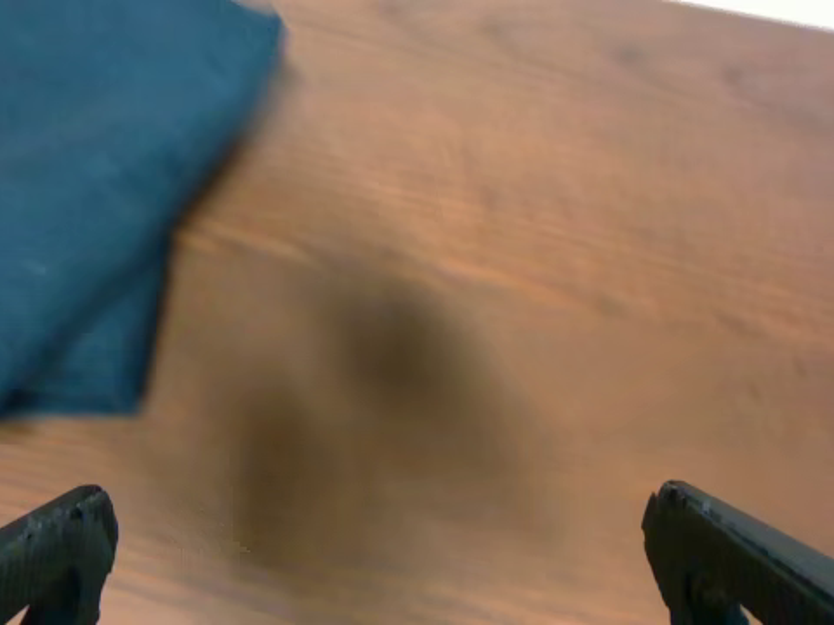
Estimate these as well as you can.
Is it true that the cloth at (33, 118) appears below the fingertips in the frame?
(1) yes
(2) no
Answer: 2
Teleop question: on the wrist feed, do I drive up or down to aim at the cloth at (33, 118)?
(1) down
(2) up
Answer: 2
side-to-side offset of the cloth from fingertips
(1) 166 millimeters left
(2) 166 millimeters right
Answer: 1
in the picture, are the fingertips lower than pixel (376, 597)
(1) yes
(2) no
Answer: 2
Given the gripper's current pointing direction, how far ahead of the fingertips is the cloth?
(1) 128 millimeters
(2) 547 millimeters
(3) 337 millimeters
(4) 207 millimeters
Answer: 4
